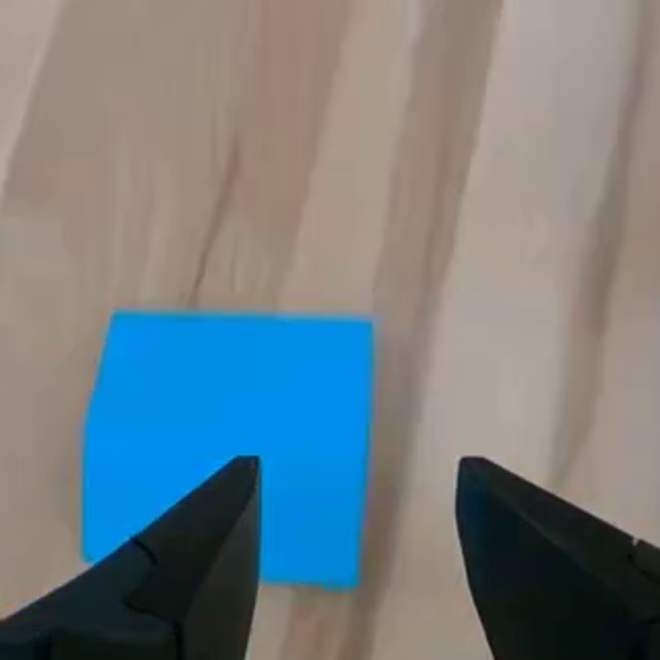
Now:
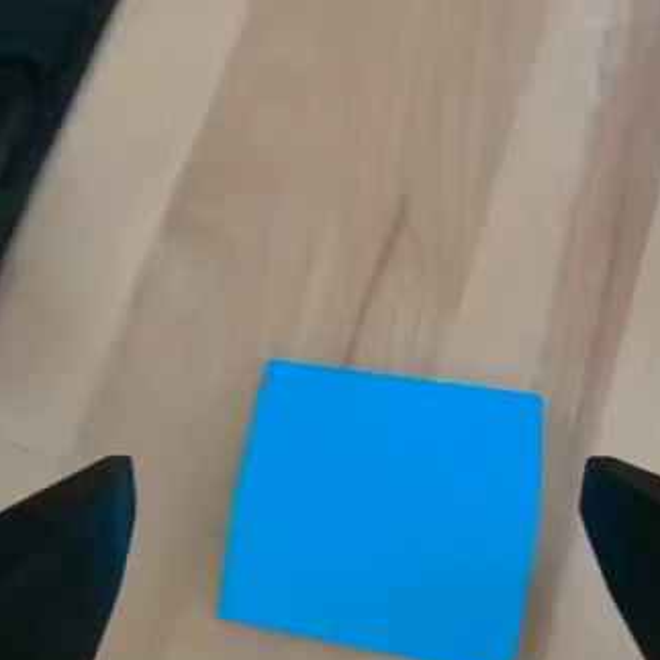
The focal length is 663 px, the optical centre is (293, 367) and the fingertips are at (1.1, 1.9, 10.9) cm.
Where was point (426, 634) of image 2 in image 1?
[272, 553]
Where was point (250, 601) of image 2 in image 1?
[104, 534]
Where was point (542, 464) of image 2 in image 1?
[375, 385]
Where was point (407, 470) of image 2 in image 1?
[245, 400]
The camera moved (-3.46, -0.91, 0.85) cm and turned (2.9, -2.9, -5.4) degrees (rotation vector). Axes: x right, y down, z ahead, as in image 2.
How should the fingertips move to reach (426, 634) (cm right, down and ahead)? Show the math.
Match in image 1: (272, 553)
Lens distortion: small
With the camera's turn undone = (272, 553) rotated by (-2.9, 2.9, 5.4) degrees = (286, 588)
Shift in x = 286 - 426 = -140 px
Pixels from centre = 286 - 293 = -7 px
Depth = (focal length · move right - pixels from centre · move ahead) / shift = (663 · (-3.46) - (-7) · 0.85) / (-140) = (-2293.98 - (-5.95)) / (-140) = -2288.03 / (-140) = 16.3 cm
Right of the camera = (x - centre x) · depth / focal length = (426 - 293) · 16.3 / 663 = 3.3 cm
Down from the camera = (y - centre y) · depth / focal length = (634 - 367) · 16.3 / 663 = 6.6 cm
Offset = (right, down, depth) - fingertips = (3.3, 6.6, 16.3) - (1.1, 1.9, 10.9) = (2.2, 4.7, 5.4) cm
Would the fingertips close on that exact spot? no
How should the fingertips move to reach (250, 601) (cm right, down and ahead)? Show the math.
Match in image 1: (104, 534)
Lens distortion: small
With the camera's turn undone = (104, 534) rotated by (-2.9, 2.9, 5.4) degrees = (121, 551)
Shift in x = 121 - 250 = -129 px
Pixels from centre = 121 - 293 = -172 px
Depth = (focal length · move right - pixels from centre · move ahead) / shift = (663 · (-3.46) - (-172) · 0.85) / (-129) = (-2293.98 - (-146.2)) / (-129) = -2147.78 / (-129) = 16.6 cm
Right of the camera = (x - centre x) · depth / focal length = (250 - 293) · 16.6 / 663 = -1.1 cm
Down from the camera = (y - centre y) · depth / focal length = (601 - 367) · 16.6 / 663 = 5.9 cm
Offset = (right, down, depth) - fingertips = (-1.1, 5.9, 16.6) - (1.1, 1.9, 10.9) = (-2.2, 4.0, 5.7) cm
Would the fingertips close on that exact spot? no
